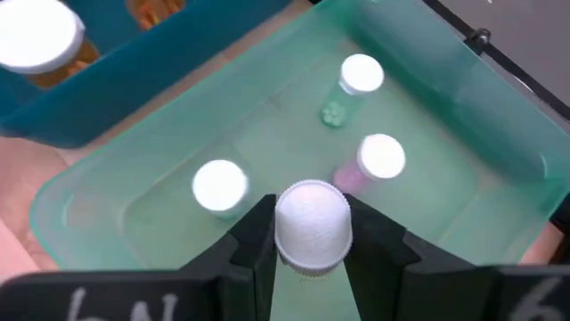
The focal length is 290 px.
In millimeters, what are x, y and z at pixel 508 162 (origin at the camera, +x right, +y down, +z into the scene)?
(170, 1, 217)

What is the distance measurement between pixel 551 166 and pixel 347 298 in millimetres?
160

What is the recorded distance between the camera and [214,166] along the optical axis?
0.143m

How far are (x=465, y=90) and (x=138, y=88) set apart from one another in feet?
0.754

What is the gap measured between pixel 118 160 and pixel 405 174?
19.0cm

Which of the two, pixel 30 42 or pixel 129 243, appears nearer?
pixel 30 42

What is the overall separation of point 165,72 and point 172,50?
1.9cm

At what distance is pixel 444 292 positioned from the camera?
49 mm

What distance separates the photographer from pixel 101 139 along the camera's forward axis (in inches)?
7.82

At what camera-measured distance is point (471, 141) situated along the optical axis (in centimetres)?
22.6

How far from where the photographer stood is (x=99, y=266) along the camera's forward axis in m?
0.175

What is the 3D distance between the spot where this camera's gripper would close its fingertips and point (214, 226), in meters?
0.102

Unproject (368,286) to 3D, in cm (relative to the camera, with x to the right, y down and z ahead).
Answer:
(2.4, 3.5, 8.1)

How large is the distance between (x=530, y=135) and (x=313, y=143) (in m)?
0.146

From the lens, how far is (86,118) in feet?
0.571

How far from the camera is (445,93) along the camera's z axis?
0.724 feet

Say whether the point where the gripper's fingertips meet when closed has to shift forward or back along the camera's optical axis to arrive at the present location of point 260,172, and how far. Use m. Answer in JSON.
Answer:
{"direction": "forward", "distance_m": 0.095}

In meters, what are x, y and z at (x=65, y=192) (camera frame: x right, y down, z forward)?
(-0.104, 0.015, 0.135)

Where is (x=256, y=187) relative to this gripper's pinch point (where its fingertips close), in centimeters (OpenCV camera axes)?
(-3.0, 0.0, 9.1)

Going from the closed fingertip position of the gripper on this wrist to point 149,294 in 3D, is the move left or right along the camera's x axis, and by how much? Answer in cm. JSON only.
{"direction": "left", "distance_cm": 2.7}

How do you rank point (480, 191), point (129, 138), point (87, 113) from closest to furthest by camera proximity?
point (129, 138) < point (87, 113) < point (480, 191)

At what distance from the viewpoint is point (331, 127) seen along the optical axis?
21.9 centimetres

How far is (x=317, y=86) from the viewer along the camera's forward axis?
228mm

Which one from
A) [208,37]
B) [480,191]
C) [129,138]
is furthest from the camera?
[480,191]

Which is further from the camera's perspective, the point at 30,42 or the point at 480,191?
the point at 480,191

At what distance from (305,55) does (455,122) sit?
129mm
